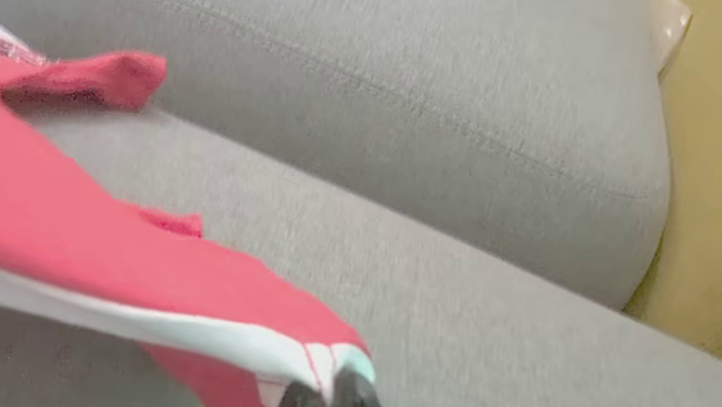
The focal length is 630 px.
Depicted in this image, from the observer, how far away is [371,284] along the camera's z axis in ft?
0.82

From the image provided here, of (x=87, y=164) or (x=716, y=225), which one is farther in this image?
(x=716, y=225)

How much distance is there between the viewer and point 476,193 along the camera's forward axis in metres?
0.47

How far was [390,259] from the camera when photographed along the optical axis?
269 millimetres

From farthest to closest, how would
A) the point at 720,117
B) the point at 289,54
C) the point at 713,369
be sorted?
the point at 720,117
the point at 289,54
the point at 713,369

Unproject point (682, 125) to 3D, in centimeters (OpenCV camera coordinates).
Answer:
(28.8, -6.7, 61.1)

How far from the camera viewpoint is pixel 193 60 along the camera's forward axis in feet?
1.50

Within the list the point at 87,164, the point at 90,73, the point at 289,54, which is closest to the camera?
the point at 87,164

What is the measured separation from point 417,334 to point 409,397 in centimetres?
3.2

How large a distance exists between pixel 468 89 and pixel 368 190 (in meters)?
0.10

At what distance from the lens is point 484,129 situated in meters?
0.47

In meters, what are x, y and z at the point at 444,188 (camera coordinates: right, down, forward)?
(0.059, -0.009, 0.467)

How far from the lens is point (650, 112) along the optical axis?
567 millimetres

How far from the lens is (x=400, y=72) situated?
1.533 ft

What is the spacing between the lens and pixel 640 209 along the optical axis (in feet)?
1.61

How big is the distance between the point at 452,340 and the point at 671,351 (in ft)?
0.46

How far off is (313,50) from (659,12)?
507 mm

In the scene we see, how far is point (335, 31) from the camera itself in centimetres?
46.8

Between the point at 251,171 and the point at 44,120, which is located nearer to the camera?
the point at 44,120

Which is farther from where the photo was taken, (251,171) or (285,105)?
(285,105)

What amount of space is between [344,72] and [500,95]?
4.42 inches

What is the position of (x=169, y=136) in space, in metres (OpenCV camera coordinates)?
(-0.085, -0.029, 0.288)

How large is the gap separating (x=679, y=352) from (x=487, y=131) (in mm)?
207
